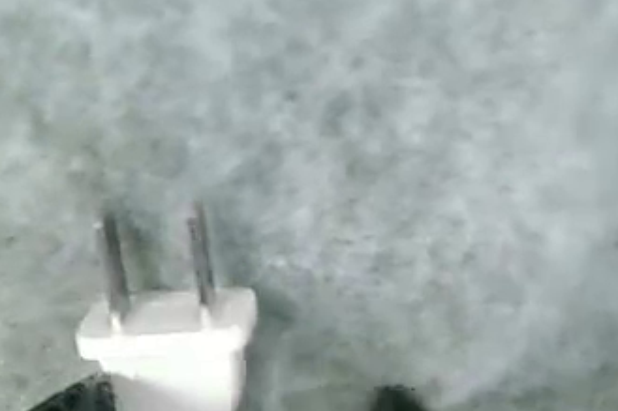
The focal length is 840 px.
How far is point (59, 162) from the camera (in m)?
0.12
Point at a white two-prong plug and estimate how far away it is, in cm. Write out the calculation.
Position in the image: (168, 346)
Edge pixels: (95, 361), (243, 377)
Apparent size = sqrt((243 - 95)^2 + (377 - 361)^2) = 149 px
Actual size: about 2.0 cm
Depth = focal length * actual size / apparent size = 840 * 2.0 / 149 = 11.3 cm
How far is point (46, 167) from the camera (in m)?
0.12
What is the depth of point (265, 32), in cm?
10.6
